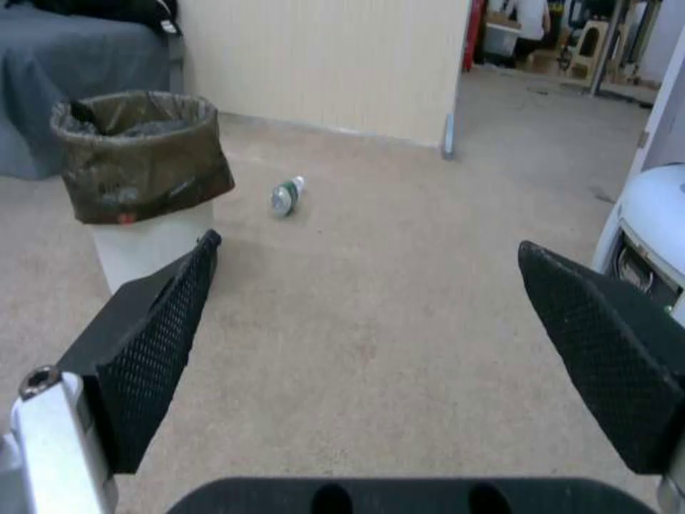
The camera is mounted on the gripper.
depth of the spot at (277, 368) Around 55.5 centimeters.
How much distance separates the camera from the bin at pixel (139, 181)? Around 51.1 centimeters.
Of the bottle at pixel (287, 197) and the spot at (615, 66), which lies nearer to the camera? The bottle at pixel (287, 197).
At what distance from the camera does the spot at (315, 222) appear? Around 91.9 centimeters.
